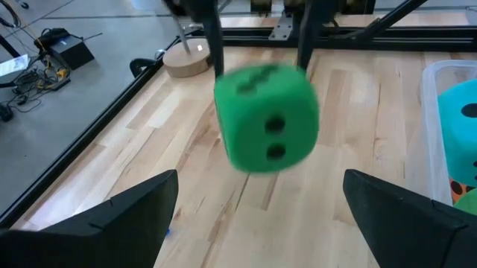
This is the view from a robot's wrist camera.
1. Which direction would be a mistaken instruction for sliding from the green die at x=265, y=96 over to the teal die at x=457, y=100 in this image, right or left?
a: left
b: right
a
2. A vertical line starts at the photo's centre and slides sideways. To reach a side edge without ever crossing the teal die at x=457, y=100, which way should it slide, left or right?
a: left
b: right
a
